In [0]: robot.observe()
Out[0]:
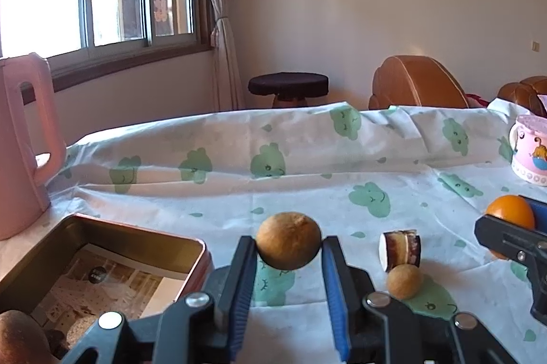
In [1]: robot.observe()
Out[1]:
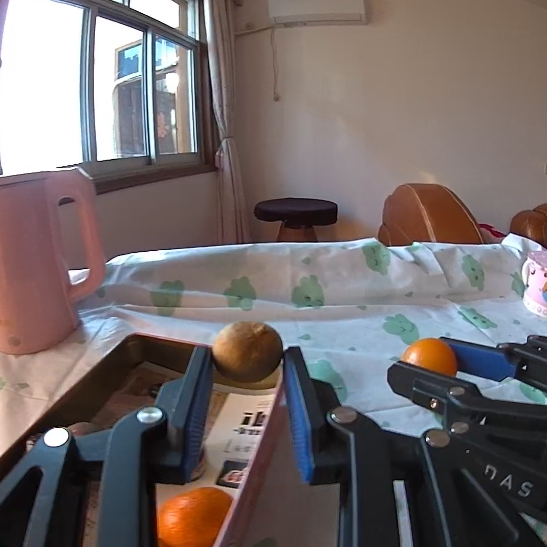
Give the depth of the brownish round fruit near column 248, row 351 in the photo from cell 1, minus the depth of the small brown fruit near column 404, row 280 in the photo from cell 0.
-7.0 centimetres
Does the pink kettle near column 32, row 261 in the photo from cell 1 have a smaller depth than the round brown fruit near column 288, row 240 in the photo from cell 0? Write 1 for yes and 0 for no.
0
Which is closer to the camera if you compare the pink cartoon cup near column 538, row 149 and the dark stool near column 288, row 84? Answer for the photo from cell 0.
the pink cartoon cup
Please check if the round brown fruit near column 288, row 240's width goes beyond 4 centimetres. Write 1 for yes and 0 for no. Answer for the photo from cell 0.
0
